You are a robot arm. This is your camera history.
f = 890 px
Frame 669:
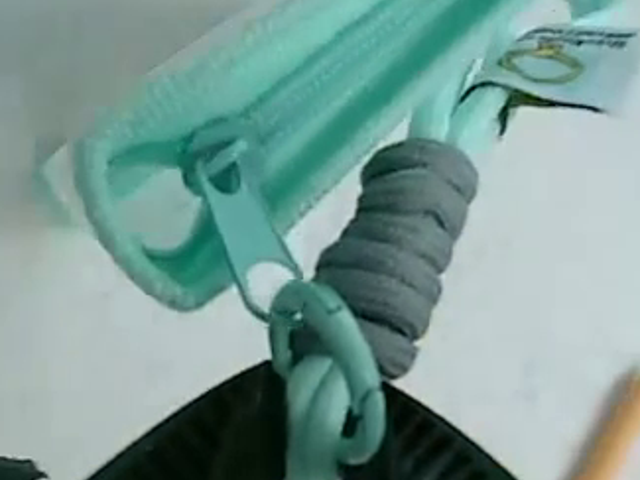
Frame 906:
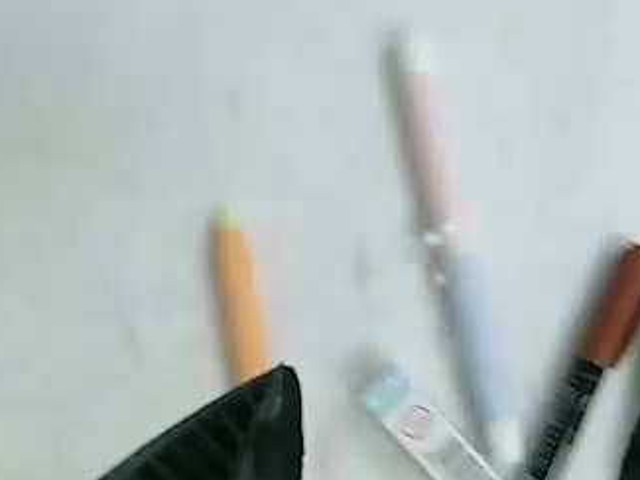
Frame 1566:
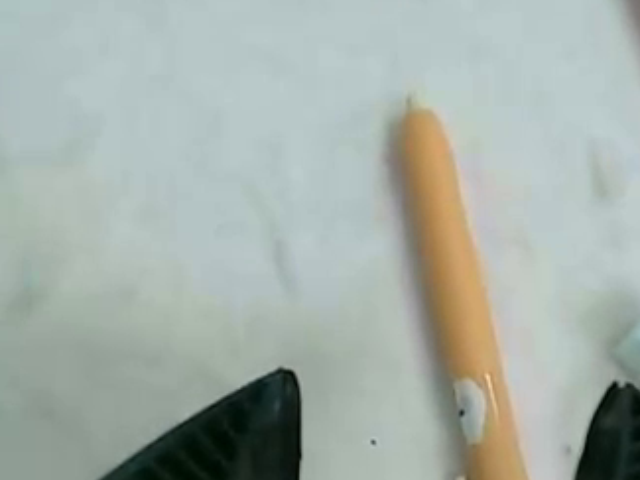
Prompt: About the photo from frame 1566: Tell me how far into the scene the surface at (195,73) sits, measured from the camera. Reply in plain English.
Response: Around 22.6 cm.

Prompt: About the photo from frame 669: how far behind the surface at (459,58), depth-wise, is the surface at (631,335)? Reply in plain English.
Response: Roughly 17.7 cm.

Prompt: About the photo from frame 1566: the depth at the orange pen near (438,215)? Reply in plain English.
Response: The orange pen near (438,215) sits about 20.3 cm away.

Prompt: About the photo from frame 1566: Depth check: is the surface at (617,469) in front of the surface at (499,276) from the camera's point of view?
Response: Yep.

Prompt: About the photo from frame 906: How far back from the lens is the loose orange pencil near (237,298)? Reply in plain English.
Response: It's about 27.8 cm away.

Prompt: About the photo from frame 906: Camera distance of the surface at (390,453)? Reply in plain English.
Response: About 28.0 cm from the camera.

